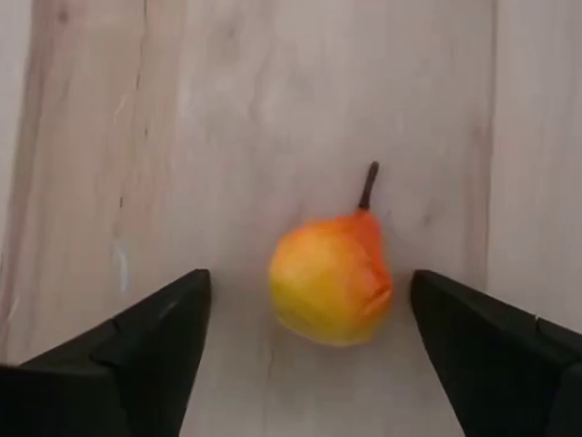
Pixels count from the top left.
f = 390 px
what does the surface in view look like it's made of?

It looks like pale wood planks.

If I'm looking through this camera, how far away is the small orange-yellow pear-shaped fruit at pixel x=330, y=279 in cm?

8.2cm

How much distance separates the camera from the spot at pixel x=269, y=316 in cm?

10.6cm

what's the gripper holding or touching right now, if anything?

Nothing, it looks empty.

Can you tell me whether the spot at pixel x=109, y=28 or the spot at pixel x=346, y=335 is closer to the camera?

the spot at pixel x=346, y=335

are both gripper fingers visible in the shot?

Yes, one on each side.

